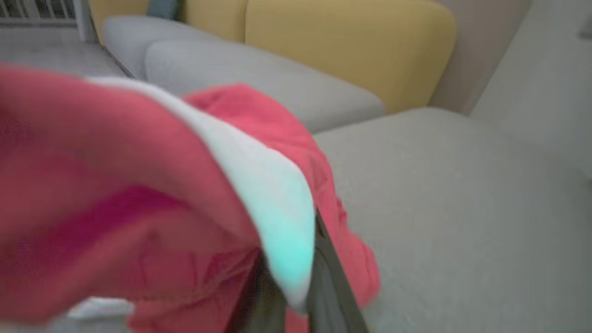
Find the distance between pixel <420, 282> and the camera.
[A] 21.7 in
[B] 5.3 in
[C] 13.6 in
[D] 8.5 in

[D] 8.5 in

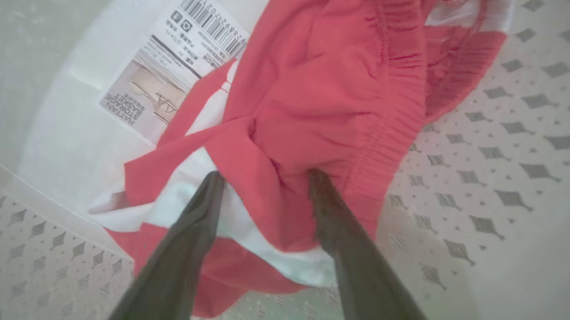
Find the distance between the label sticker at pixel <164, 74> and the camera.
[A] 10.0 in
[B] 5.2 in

[B] 5.2 in

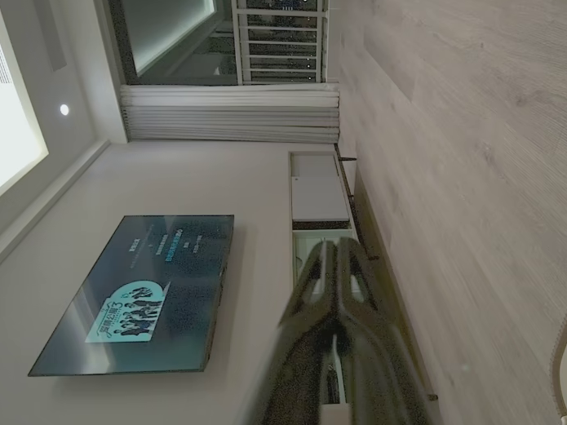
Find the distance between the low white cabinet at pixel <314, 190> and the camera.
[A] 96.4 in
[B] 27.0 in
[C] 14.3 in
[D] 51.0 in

[A] 96.4 in

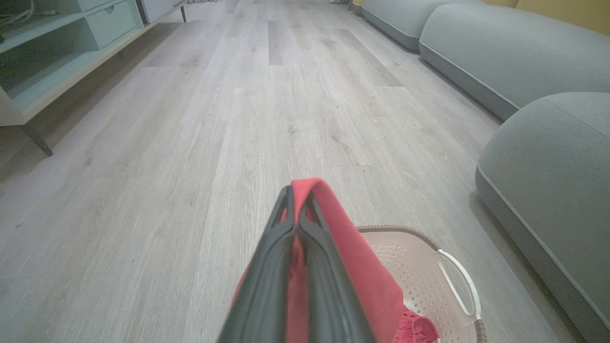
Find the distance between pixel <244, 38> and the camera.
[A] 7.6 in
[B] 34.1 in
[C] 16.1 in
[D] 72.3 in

[D] 72.3 in

